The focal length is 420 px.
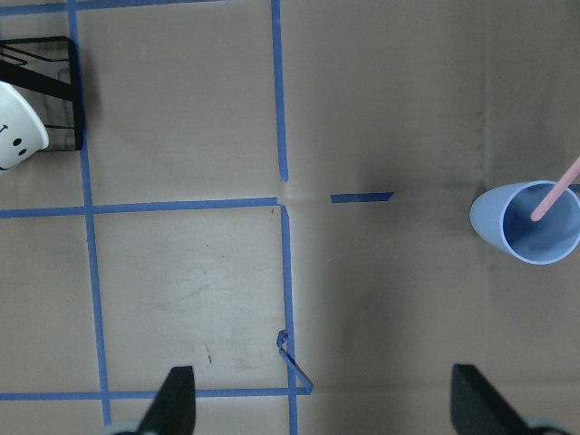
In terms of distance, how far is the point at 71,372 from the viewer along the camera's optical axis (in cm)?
53.6

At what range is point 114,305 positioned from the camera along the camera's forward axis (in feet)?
1.723

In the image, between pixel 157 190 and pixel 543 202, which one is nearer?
pixel 543 202

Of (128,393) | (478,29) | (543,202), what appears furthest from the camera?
(128,393)

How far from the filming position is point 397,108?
48.6cm

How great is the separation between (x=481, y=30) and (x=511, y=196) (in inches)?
8.24

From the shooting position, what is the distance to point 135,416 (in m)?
0.539

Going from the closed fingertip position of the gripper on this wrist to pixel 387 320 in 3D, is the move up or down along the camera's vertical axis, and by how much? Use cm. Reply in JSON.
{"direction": "down", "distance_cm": 6.8}

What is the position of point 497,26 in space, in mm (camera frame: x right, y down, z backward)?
(231, -215, -472)

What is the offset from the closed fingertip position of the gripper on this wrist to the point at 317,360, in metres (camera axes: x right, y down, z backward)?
(0.018, 0.120, -0.361)

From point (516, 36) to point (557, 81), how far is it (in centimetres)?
7.0

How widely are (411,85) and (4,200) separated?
20.13 inches

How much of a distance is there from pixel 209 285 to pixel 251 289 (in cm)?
5.2

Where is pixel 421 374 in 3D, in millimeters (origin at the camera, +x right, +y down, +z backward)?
(158, 195, -517)

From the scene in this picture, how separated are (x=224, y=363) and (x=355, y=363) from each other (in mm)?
164

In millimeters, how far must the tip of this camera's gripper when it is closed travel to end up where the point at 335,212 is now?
349

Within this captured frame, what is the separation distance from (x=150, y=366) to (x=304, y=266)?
235 millimetres

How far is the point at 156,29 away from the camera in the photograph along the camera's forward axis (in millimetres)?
488

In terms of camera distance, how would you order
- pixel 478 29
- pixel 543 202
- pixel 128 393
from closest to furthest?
pixel 543 202, pixel 478 29, pixel 128 393

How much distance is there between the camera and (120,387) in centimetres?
53.6

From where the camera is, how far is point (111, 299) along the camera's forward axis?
0.524m

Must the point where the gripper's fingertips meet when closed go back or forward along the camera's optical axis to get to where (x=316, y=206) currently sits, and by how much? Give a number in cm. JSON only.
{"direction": "forward", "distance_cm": 34.1}

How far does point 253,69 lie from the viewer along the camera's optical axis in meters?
0.489

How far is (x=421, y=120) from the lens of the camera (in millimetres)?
486

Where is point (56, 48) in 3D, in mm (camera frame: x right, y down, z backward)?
(-280, -199, -492)

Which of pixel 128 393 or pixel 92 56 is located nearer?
pixel 92 56
